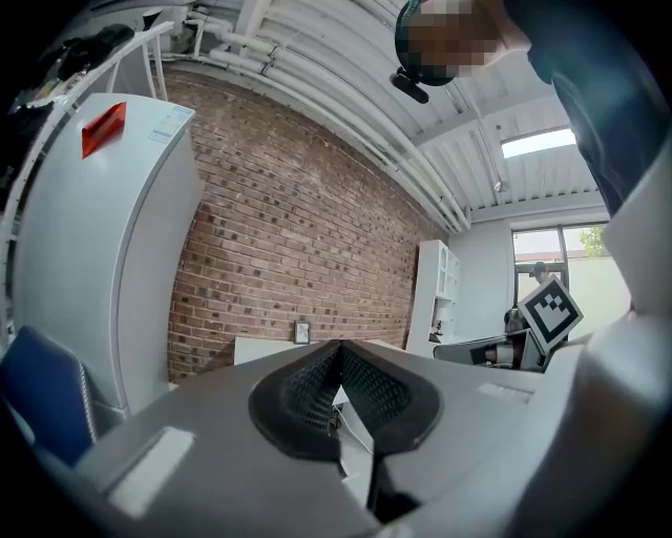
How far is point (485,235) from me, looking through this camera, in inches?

about 85.8 inches

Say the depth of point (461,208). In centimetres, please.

about 241.0 centimetres

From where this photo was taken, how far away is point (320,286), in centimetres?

about 112.0 centimetres

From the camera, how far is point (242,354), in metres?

about 0.620 metres

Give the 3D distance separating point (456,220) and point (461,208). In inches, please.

about 19.1 inches

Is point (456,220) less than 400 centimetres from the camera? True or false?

true

